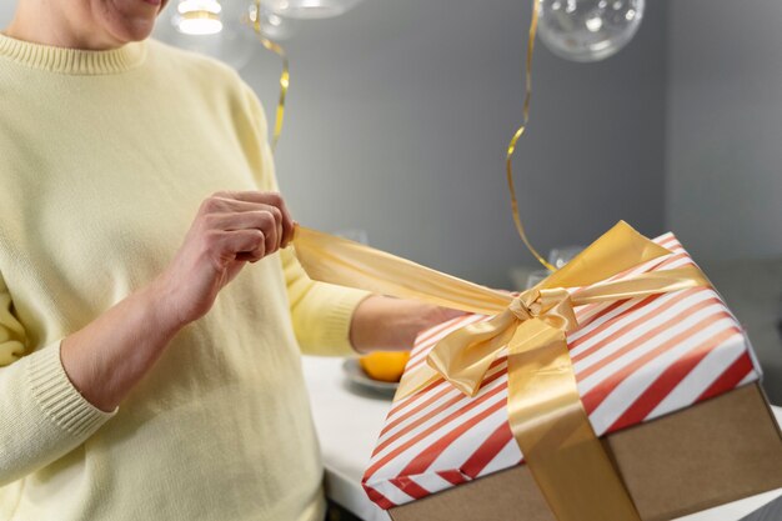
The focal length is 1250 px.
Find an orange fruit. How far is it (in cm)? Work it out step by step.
Pixel: (385, 365)
Endpoints: (361, 366), (406, 362)
Size in the image = sqrt((406 - 361)**2 + (366 - 362)**2) = 45 px
Physical size ~ 7.0 cm
Distance = focal length * physical size / size in the image = 1250 * 7.0 / 45 = 194.4 cm
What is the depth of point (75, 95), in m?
1.436
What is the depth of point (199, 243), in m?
1.262
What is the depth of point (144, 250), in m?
1.376
